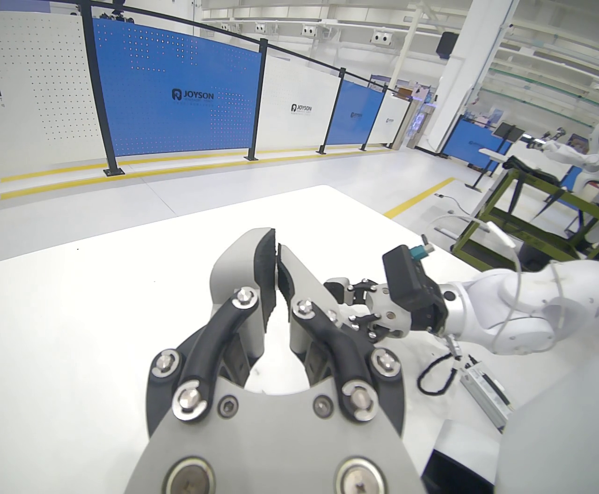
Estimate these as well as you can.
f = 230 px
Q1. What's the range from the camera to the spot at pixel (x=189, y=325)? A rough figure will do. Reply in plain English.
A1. The camera sees the spot at pixel (x=189, y=325) at a depth of 318 millimeters.

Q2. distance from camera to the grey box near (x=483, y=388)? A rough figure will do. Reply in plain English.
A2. In this image, the depth of the grey box near (x=483, y=388) is roughly 891 millimeters.

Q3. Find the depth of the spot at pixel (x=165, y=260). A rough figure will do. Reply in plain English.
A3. The depth of the spot at pixel (x=165, y=260) is 404 millimeters.

